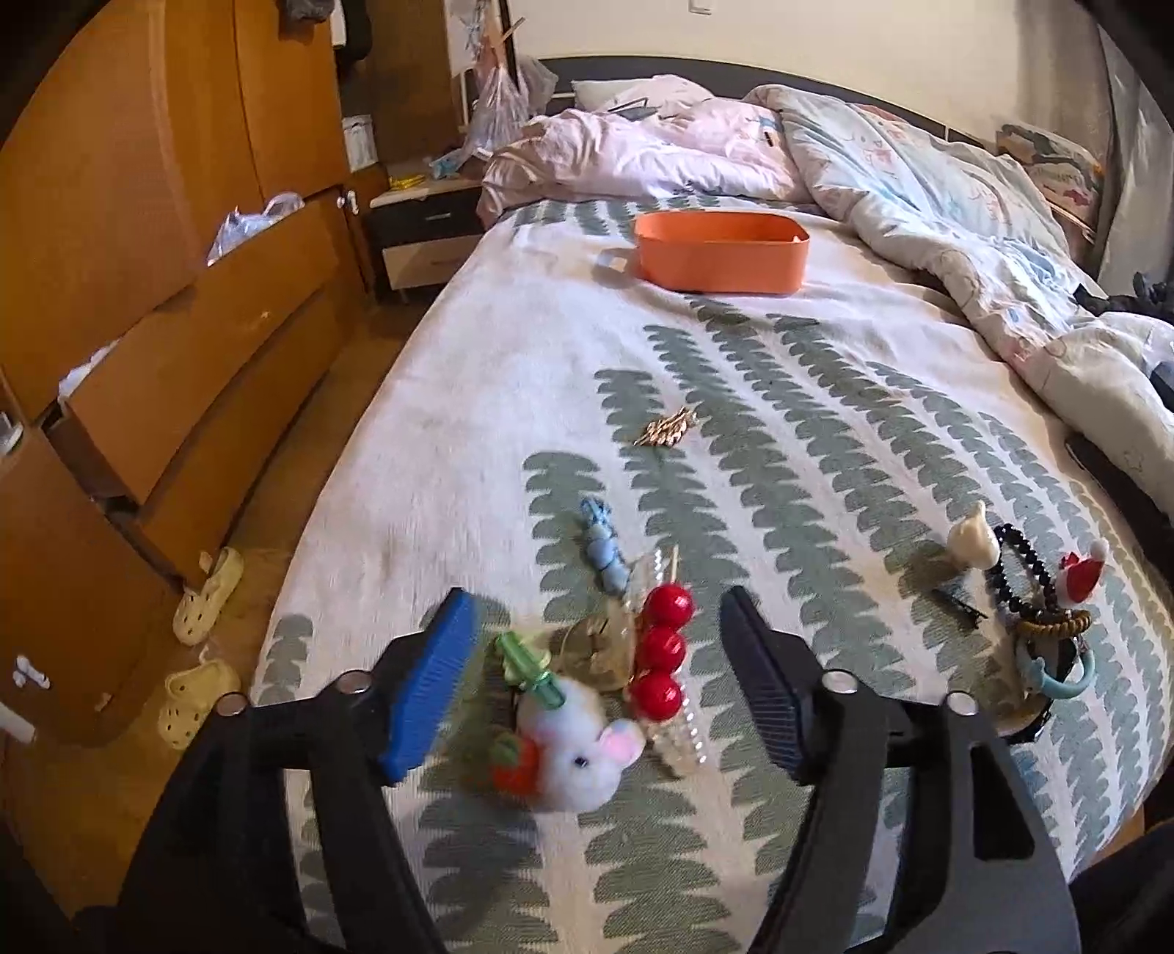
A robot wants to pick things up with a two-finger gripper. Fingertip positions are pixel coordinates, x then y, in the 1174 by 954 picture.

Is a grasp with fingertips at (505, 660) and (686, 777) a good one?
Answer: No

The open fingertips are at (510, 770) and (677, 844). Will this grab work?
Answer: No

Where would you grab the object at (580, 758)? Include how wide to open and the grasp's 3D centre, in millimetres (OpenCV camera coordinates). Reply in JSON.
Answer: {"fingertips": [[494, 713], [700, 707]], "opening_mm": 84, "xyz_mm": [3, 94, 164]}

